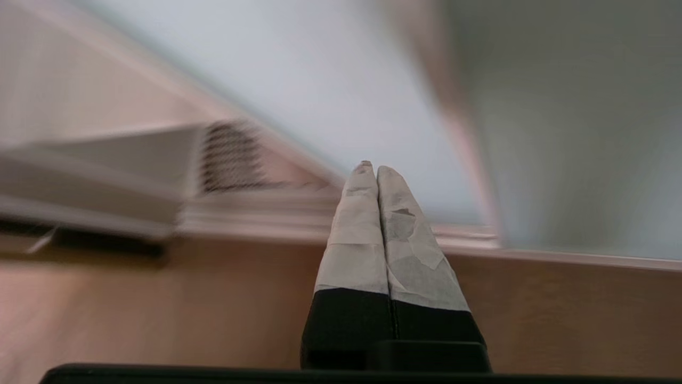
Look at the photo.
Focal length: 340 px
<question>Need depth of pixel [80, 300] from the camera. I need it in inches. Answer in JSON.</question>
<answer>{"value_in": 51.9}</answer>
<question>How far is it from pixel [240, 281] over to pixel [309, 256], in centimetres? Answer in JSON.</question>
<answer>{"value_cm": 24.7}</answer>
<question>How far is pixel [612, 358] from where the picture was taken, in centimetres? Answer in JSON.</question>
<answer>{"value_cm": 62.1}</answer>
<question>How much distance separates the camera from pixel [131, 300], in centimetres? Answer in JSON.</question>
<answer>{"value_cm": 119.7}</answer>
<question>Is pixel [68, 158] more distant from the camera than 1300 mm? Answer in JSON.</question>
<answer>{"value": false}</answer>
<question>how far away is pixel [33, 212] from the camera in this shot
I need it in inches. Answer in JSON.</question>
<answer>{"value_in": 31.7}</answer>
